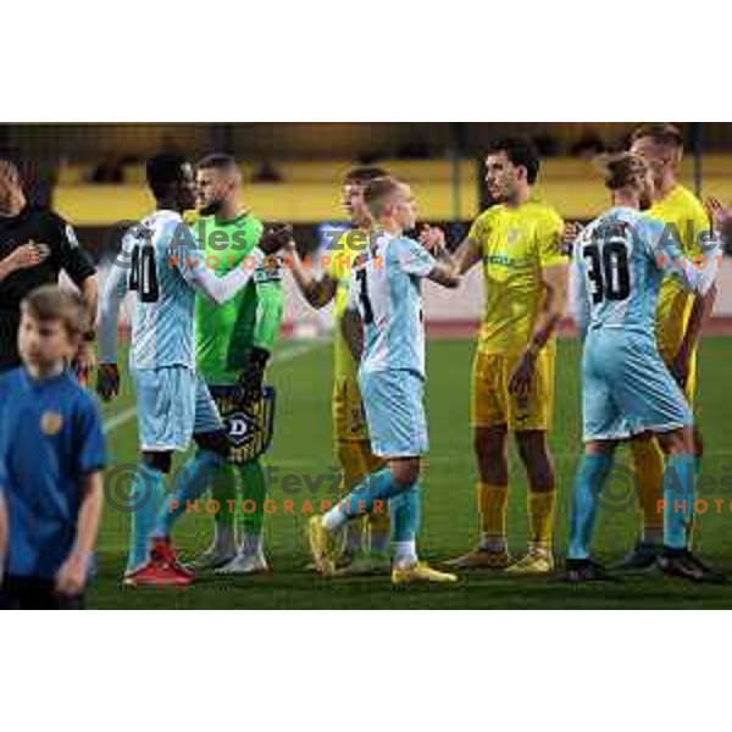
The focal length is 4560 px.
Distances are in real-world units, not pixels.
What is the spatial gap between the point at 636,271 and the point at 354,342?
136 cm

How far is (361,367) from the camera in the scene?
59.8 ft

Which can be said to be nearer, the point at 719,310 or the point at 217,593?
the point at 217,593

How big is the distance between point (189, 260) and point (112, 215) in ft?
47.8

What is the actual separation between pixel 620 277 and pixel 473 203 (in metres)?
14.8

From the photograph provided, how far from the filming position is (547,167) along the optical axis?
1235 inches

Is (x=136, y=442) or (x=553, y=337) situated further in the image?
(x=136, y=442)

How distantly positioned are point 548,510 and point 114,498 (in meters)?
4.60

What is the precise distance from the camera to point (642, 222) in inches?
704

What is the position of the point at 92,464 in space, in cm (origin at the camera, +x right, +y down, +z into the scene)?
(-79, 29, 1323)

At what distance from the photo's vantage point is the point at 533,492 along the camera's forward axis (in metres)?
18.9

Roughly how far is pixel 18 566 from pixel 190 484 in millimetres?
5252

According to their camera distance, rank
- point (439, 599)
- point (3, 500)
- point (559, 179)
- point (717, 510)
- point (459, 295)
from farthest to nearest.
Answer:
point (459, 295)
point (559, 179)
point (717, 510)
point (439, 599)
point (3, 500)

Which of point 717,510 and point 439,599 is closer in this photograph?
point 439,599

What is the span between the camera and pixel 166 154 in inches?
720

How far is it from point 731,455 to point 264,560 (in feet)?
23.3

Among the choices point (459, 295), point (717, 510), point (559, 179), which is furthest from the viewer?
point (459, 295)

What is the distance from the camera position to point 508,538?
67.8 feet

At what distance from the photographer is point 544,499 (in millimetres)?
18859

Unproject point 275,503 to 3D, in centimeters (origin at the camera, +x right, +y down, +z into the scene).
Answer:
(-47, 71, 2369)

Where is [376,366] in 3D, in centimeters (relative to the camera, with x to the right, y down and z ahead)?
(4, 0, 1802)

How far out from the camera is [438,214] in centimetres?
3387

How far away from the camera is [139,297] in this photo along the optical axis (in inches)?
723
